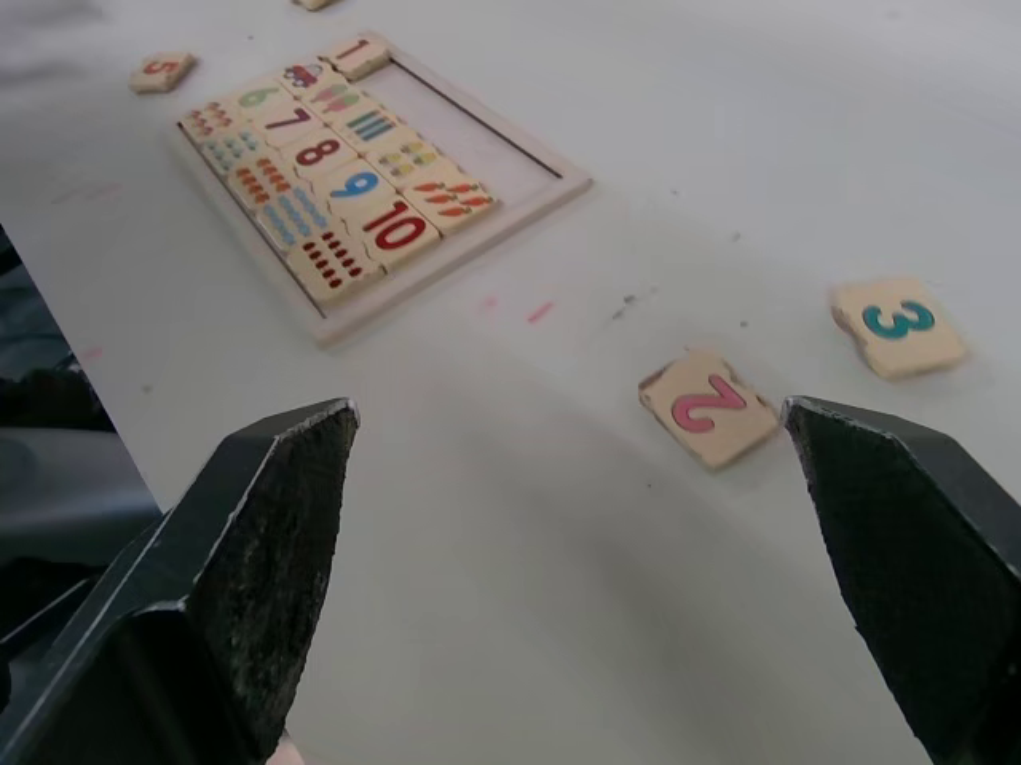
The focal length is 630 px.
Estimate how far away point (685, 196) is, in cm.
24.8
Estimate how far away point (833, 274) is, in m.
0.214
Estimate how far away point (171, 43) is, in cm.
39.4
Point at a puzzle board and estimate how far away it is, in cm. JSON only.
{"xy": [377, 179], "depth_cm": 27.3}
